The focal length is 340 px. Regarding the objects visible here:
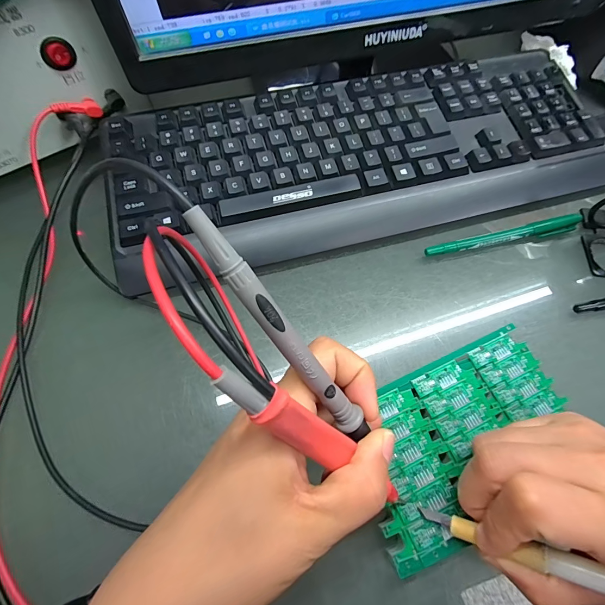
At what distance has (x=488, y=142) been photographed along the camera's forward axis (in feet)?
0.93

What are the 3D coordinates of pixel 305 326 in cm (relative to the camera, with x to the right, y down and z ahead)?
(0.3, 1.7, 25.1)

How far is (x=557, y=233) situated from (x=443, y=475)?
8.94 inches

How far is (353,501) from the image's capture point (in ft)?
0.43

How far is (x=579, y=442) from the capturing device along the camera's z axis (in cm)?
15.4

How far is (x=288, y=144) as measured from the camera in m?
0.28

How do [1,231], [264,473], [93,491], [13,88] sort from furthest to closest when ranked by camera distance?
[1,231] > [13,88] > [93,491] > [264,473]

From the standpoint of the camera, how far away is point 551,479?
0.458 ft

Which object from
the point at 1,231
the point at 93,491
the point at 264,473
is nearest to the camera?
the point at 264,473

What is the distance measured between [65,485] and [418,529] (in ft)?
0.67

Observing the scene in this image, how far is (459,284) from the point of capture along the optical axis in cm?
26.3

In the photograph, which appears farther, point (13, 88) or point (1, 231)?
point (1, 231)

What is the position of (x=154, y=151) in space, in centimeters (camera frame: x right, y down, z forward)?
(-11.9, -12.2, 27.2)

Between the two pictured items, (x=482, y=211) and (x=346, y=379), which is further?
(x=482, y=211)

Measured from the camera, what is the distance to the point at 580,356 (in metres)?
0.24

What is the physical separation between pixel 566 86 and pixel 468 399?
33.6cm

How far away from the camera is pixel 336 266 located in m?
0.27

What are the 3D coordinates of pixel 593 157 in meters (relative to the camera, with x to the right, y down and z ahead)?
(0.267, -0.133, 0.293)

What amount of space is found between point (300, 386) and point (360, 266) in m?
0.15

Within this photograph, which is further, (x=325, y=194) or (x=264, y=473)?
(x=325, y=194)

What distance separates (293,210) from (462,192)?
0.15 m

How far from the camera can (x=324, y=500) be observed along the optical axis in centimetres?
13.1

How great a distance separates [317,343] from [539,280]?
8.55 inches
